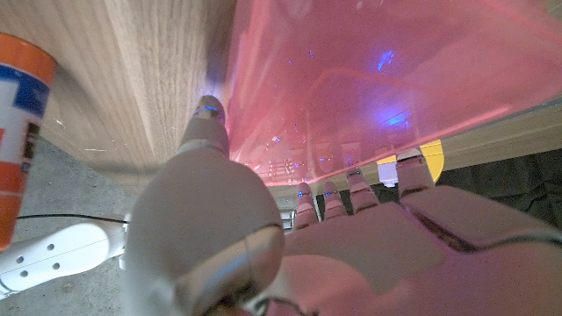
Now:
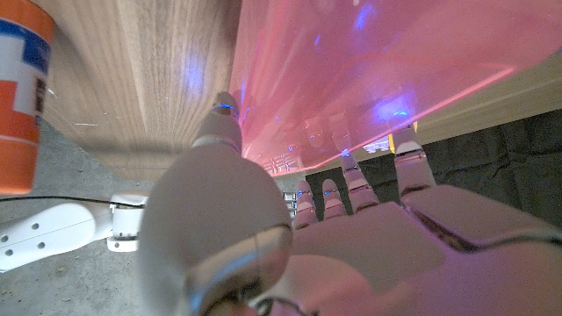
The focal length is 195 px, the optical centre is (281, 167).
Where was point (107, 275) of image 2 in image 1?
[111, 293]
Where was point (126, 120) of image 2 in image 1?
[133, 147]
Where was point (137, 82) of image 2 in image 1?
[142, 114]
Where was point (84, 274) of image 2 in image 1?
[89, 291]
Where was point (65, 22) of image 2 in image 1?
[67, 61]
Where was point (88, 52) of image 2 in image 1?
[92, 88]
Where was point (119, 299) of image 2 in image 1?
out of view
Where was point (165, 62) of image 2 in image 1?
[170, 97]
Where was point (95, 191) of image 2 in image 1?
[106, 206]
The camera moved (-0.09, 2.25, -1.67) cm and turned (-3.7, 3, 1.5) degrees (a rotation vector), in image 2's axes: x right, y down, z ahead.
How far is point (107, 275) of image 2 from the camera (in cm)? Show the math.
Match in image 1: (111, 293)
Lens distortion: small, but non-square pixels can throw off triangulation
Estimated depth ≈ 64.0 cm
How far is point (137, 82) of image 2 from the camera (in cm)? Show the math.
Match in image 1: (142, 114)
Lens distortion: small, but non-square pixels can throw off triangulation
Estimated depth ≈ 19.0 cm
